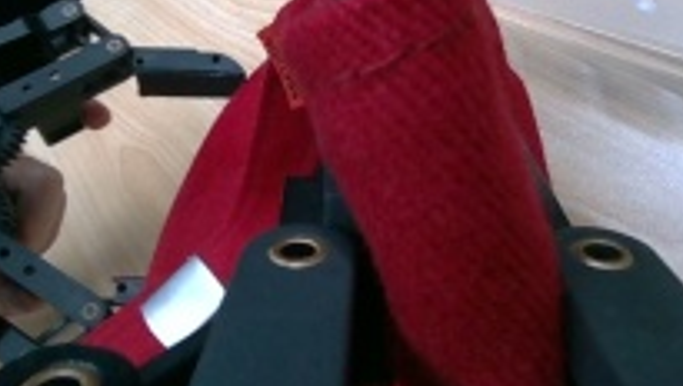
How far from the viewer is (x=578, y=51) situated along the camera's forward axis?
0.286 metres

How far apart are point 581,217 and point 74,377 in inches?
8.53

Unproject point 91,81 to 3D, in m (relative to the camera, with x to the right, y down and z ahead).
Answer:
(-0.095, -0.043, 0.270)

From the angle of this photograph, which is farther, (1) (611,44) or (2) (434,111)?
(1) (611,44)

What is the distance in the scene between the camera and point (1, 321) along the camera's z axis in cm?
25.0

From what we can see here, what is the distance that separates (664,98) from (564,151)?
40 mm

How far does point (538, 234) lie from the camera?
0.070 meters

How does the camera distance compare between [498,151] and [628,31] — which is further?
[628,31]

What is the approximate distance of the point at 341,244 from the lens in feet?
0.256

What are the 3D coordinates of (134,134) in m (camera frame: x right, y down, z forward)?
(-0.118, -0.034, 0.412)

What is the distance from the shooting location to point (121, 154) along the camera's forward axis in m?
0.408

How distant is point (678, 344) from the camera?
6.4 cm

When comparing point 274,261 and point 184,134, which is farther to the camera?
point 184,134

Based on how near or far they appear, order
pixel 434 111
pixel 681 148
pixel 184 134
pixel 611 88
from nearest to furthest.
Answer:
1. pixel 434 111
2. pixel 681 148
3. pixel 611 88
4. pixel 184 134

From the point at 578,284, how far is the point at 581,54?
23.3 cm

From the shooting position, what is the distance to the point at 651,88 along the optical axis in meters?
0.261

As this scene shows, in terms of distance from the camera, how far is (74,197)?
16.06 inches

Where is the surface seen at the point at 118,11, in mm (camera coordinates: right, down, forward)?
(-159, -130, 502)

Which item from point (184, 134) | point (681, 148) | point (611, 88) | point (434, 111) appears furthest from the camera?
point (184, 134)

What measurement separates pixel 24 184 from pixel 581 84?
220 millimetres

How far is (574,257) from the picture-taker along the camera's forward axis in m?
0.077
